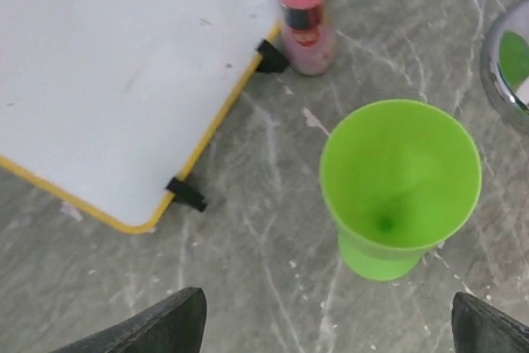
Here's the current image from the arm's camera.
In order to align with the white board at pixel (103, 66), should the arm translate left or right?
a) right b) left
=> b) left
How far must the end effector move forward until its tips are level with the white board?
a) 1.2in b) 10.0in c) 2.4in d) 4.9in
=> b) 10.0in
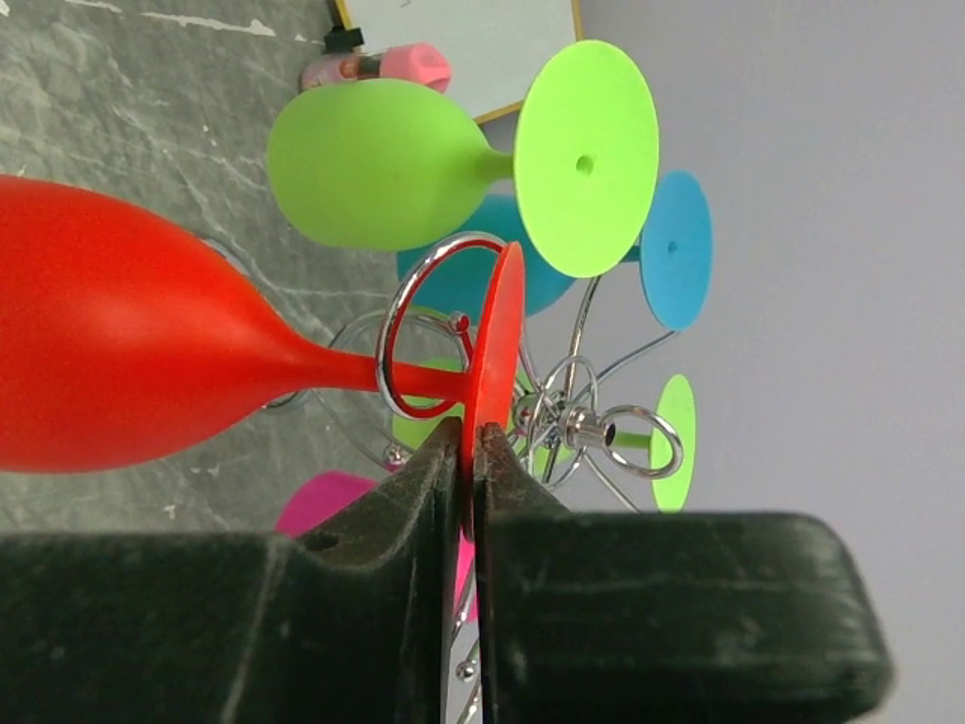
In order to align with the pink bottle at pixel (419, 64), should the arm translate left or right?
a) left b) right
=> a) left
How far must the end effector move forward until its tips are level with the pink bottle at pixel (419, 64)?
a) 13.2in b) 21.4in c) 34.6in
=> a) 13.2in
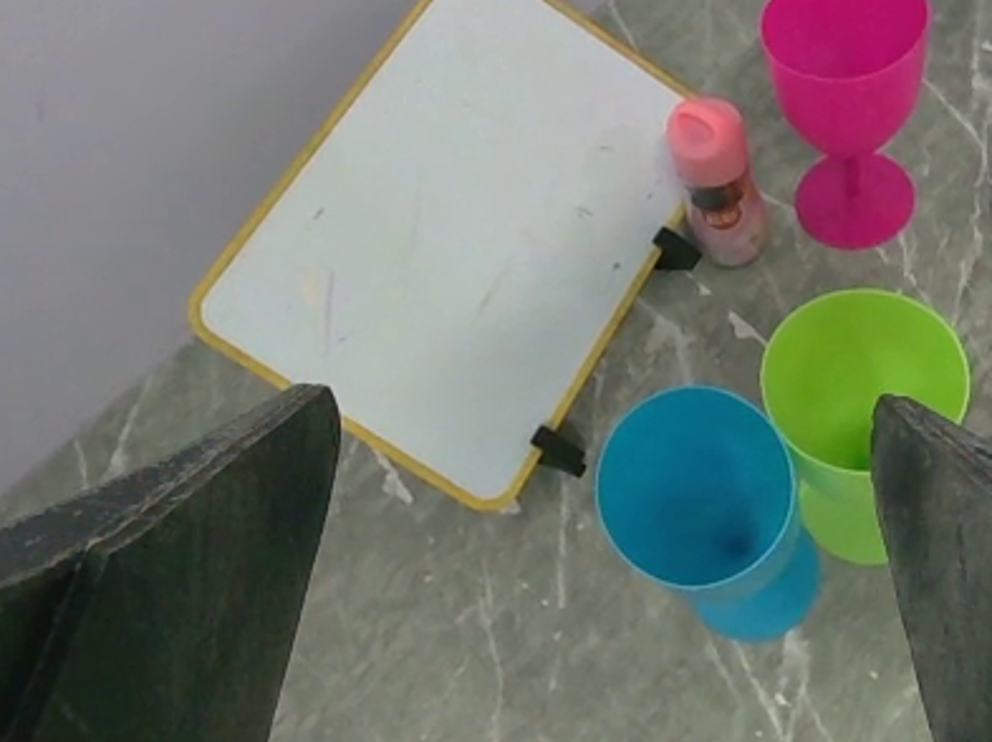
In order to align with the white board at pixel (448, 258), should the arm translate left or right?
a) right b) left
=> b) left
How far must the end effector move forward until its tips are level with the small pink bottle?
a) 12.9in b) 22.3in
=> a) 12.9in
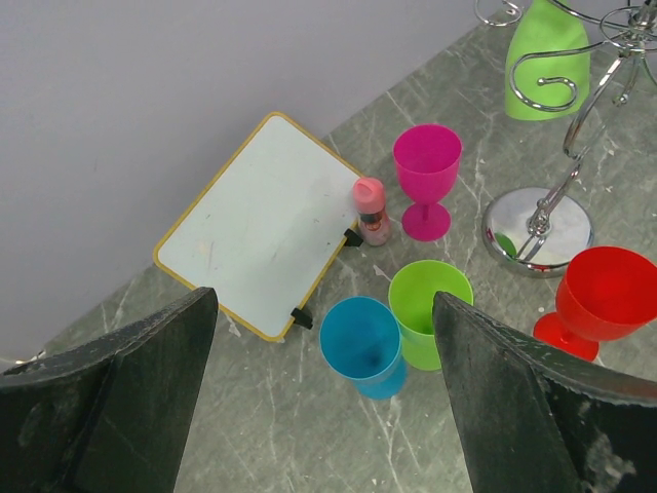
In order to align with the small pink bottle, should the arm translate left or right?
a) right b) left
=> a) right
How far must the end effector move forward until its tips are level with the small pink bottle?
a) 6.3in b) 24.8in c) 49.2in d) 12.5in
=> d) 12.5in
